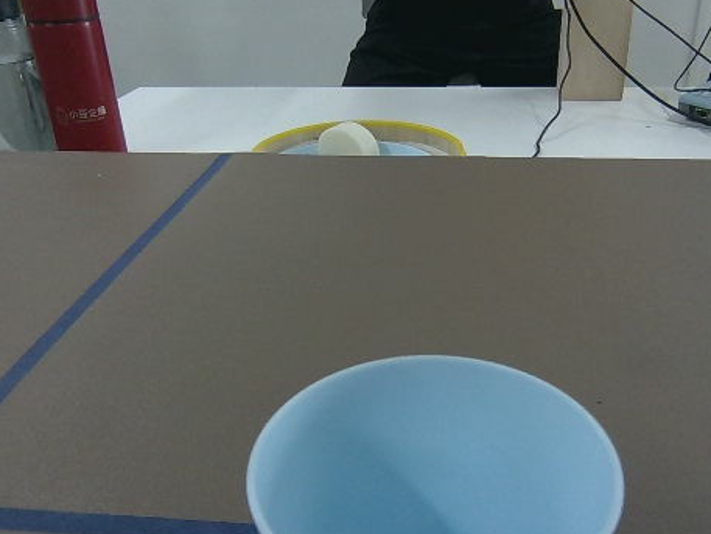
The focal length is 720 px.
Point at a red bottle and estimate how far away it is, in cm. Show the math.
Position in the image: (70, 69)
Edge pixels: (40, 75), (107, 60)
Span in pixels = √((107 − 40)² + (75 − 60)²) = 69 px
Real span ≈ 6.0 cm
Depth = focal length × real span ÷ span in pixels = 720 × 6.0 ÷ 69 = 62.6 cm
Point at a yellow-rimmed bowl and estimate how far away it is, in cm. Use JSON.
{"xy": [419, 136], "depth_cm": 79.0}
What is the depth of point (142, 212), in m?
0.502
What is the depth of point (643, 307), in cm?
37.0
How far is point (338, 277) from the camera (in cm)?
41.1
